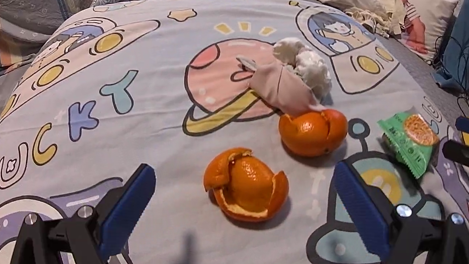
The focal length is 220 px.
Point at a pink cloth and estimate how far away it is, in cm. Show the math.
Pixel: (275, 83)
Edge pixels: (275, 107), (299, 77)
Size in pixels = √((299 − 275)² + (107 − 77)²) = 38 px
True size ≈ 4.0 cm
Depth = focal length × true size ÷ size in pixels = 220 × 4.0 ÷ 38 = 23.2 cm
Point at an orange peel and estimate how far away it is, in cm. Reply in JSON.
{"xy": [248, 193], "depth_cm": 14.5}
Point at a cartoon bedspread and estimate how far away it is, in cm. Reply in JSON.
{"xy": [132, 83], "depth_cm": 23.7}
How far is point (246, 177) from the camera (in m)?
0.151
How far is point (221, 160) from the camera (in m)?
0.156
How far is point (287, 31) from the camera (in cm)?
37.0
